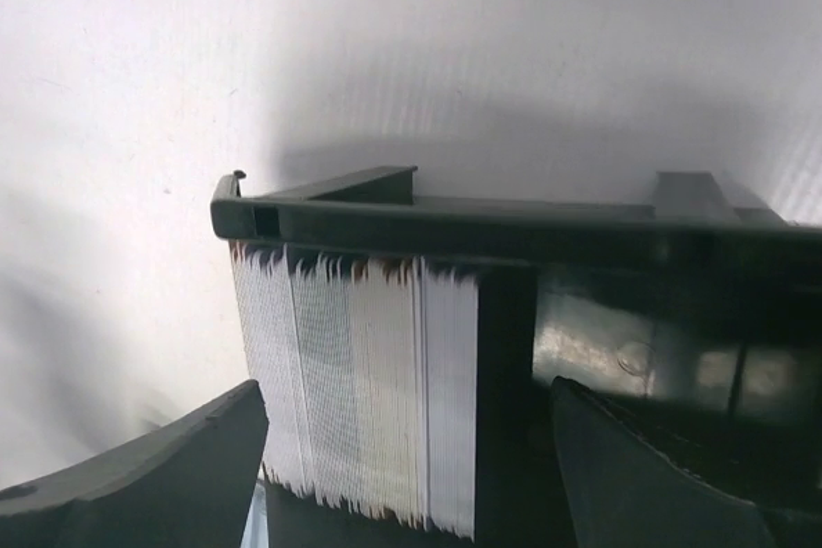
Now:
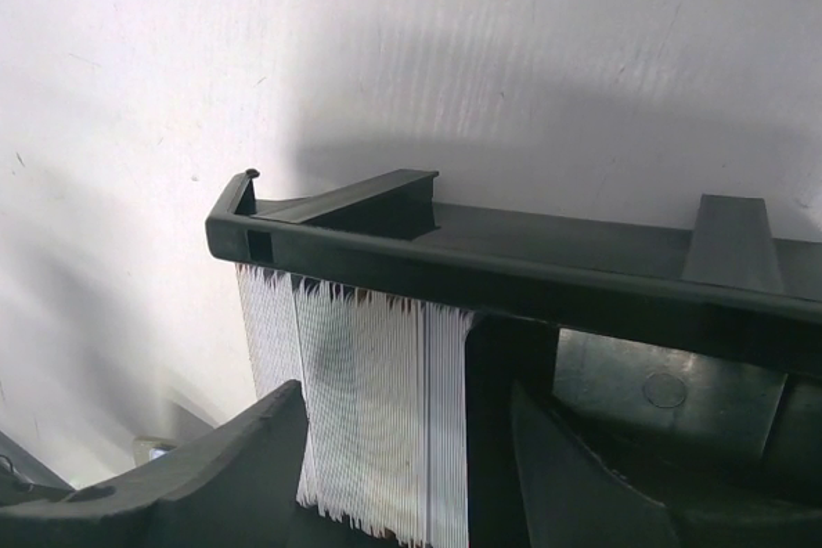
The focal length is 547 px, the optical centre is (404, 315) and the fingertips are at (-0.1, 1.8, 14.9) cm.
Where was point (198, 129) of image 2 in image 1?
[170, 143]
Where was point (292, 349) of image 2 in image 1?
[288, 331]
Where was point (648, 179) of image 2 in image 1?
[598, 165]
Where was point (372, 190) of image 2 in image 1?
[357, 180]
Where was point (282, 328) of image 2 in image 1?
[278, 312]
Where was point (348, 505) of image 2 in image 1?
[346, 490]
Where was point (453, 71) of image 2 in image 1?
[413, 74]
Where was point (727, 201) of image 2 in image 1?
[679, 175]
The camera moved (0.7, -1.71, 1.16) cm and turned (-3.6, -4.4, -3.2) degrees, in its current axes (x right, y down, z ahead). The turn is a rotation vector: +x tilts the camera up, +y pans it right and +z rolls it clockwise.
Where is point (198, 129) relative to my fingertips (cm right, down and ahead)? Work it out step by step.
Match in image 1: (170, 143)
Lens distortion: small
Without the rotation = (170, 143) rotated by (3.6, 4.4, 3.2) degrees = (224, 98)
Parallax in y = 98 - 129 = -31 px
Pixels from centre = 98 - 315 = -217 px
Depth = (focal length * move down - pixels from centre * move ahead) / parallax = (547 * (-1.71) - (-217) * 1.16) / (-31) = (-935.37 - (-251.72)) / (-31) = -683.65 / (-31) = 22.1 cm
Right of the camera = (x - centre x) * depth / focal length = (198 - 404) * 22.1 / 547 = -8.3 cm
Down from the camera = (y - centre y) * depth / focal length = (129 - 315) * 22.1 / 547 = -7.5 cm
From the fingertips = (right, down, depth) - fingertips = (-8.3, -7.5, 22.1) - (-0.1, 1.8, 14.9) = (-8.2, -9.3, 7.2) cm
Would the fingertips close on that exact spot? no
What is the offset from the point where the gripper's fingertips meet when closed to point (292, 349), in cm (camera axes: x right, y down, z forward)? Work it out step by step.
Match in image 1: (288, 331)
Lens distortion: small
Without the rotation = (288, 331) rotated by (3.6, 4.4, 3.2) degrees = (331, 291)
Parallax in y = 291 - 349 = -58 px
Pixels from centre = 291 - 315 = -24 px
Depth = (focal length * move down - pixels from centre * move ahead) / parallax = (547 * (-1.71) - (-24) * 1.16) / (-58) = (-935.37 - (-27.84)) / (-58) = -907.53 / (-58) = 15.6 cm
Right of the camera = (x - centre x) * depth / focal length = (292 - 404) * 15.6 / 547 = -3.2 cm
Down from the camera = (y - centre y) * depth / focal length = (349 - 315) * 15.6 / 547 = 1.0 cm
From the fingertips = (right, down, depth) - fingertips = (-3.2, 1.0, 15.6) - (-0.1, 1.8, 14.9) = (-3.1, -0.8, 0.7) cm
Would the fingertips close on that exact spot? maybe
